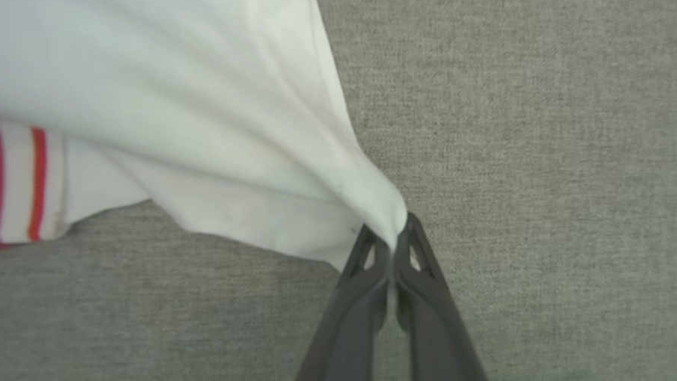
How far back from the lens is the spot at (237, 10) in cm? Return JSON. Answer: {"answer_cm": 10.1}
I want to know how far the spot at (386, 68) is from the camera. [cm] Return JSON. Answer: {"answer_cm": 11.0}
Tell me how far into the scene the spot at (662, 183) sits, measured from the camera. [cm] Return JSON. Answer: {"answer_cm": 11.3}
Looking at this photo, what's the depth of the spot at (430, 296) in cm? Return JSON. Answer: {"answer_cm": 7.0}
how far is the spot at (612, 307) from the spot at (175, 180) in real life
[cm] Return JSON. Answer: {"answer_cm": 14.4}
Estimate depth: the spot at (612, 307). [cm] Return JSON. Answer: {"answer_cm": 11.5}
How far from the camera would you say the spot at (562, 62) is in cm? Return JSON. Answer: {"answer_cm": 11.1}
